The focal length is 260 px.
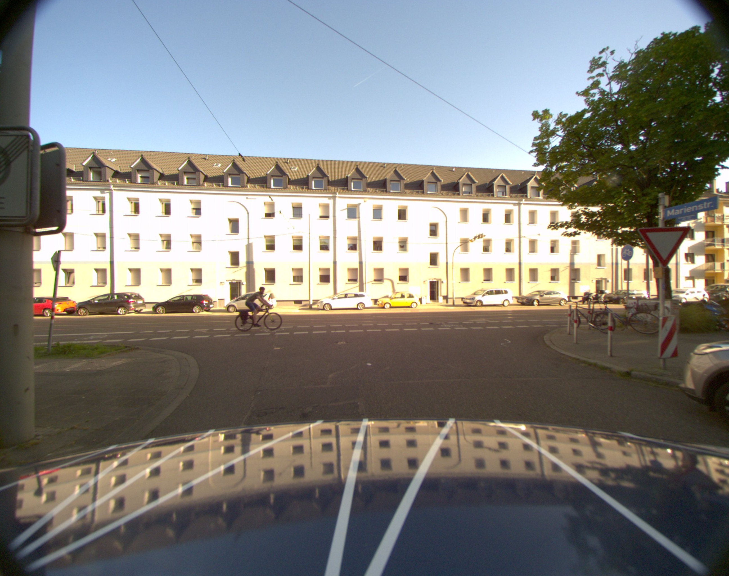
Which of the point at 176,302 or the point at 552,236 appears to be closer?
the point at 176,302

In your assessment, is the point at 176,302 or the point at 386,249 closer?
the point at 176,302

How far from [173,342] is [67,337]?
5259 millimetres

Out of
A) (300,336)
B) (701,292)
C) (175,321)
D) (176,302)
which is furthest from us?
(701,292)

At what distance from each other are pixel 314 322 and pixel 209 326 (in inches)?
196

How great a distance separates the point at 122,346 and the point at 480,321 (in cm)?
1471

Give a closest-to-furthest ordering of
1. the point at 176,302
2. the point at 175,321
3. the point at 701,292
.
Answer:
the point at 175,321 → the point at 176,302 → the point at 701,292

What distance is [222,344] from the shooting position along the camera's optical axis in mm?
8342

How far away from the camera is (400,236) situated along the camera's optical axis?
25.3m

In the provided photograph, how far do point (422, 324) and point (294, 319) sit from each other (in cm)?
728

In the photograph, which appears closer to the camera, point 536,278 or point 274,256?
point 274,256

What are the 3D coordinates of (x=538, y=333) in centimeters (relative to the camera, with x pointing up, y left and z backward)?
(-160, -657, -974)

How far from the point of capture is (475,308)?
22.3 metres

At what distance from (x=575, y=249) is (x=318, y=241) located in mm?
27736

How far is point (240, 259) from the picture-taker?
77.1 feet

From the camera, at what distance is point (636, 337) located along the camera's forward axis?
8.21 m

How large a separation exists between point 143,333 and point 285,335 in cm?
632

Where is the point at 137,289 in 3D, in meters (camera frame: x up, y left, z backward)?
(0.11, 20.08, -22.45)

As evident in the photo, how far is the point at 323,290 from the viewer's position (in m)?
24.4

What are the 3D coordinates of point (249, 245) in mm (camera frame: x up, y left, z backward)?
(4174, 10702, -23563)

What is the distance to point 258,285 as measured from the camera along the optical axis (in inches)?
931

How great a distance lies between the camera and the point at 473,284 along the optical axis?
26252 millimetres

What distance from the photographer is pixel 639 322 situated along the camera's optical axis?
7.90 metres
